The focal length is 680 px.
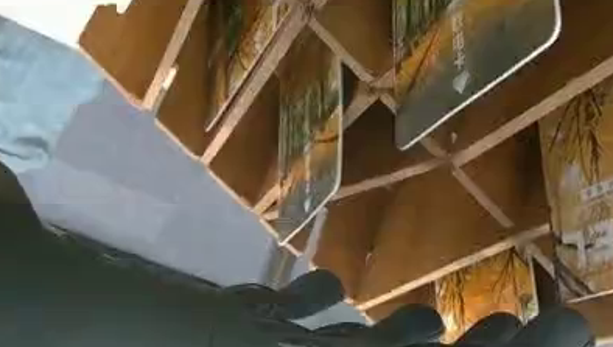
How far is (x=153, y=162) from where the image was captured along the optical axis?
7.598 feet

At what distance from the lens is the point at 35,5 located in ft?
1.161

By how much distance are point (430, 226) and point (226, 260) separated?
275.9 centimetres

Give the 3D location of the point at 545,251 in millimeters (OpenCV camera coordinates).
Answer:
(61, 20, 166)

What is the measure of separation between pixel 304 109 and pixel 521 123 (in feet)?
0.274

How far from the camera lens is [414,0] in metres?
0.157

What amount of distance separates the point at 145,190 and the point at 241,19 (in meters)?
2.362

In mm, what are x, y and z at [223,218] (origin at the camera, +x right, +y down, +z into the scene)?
(-288, 163, 2554)

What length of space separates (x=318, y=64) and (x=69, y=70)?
0.627 metres

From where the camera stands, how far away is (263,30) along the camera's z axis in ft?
0.667

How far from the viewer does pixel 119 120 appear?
6.983ft

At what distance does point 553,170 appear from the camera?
0.512ft

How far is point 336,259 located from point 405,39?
0.121 m

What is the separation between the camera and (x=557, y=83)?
0.439ft

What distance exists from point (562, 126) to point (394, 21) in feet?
0.161

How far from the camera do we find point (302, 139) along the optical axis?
21.0 cm

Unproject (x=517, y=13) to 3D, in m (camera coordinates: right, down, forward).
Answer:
(0.038, -0.029, 0.116)

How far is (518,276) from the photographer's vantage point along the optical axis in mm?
193
